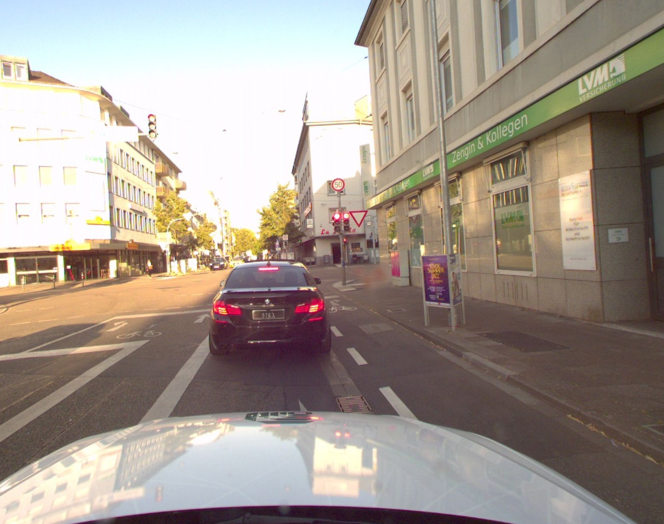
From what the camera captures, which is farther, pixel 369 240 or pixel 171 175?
pixel 171 175

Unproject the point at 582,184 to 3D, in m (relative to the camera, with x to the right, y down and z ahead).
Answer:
(3.92, -1.24, 7.27)

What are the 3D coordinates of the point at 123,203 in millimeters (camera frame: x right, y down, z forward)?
(-21062, -5852, 38812)

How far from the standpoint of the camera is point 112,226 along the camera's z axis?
116ft

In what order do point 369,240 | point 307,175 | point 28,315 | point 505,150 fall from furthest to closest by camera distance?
1. point 307,175
2. point 369,240
3. point 28,315
4. point 505,150

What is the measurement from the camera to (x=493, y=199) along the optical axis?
391 inches

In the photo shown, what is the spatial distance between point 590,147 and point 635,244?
164 cm

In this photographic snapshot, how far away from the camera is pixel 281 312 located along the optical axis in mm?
5673

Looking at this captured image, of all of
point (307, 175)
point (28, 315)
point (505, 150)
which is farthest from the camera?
point (307, 175)

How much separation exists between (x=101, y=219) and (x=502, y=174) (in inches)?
1332

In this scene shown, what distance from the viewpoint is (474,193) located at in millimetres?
10674

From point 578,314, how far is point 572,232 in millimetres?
1359

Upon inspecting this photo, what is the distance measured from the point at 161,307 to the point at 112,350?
5995 mm

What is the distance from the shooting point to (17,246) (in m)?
29.6

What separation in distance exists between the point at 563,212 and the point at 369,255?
40184 mm

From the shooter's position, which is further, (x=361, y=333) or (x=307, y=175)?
(x=307, y=175)

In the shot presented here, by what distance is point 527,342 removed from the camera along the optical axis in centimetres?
612

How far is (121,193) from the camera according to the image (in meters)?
38.1

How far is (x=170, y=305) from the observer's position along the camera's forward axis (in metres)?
12.9

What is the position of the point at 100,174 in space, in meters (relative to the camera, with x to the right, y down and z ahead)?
(-20.58, -7.63, 33.78)

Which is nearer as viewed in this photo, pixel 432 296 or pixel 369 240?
pixel 432 296

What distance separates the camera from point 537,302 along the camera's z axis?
8.62 meters

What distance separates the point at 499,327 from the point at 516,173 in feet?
14.4
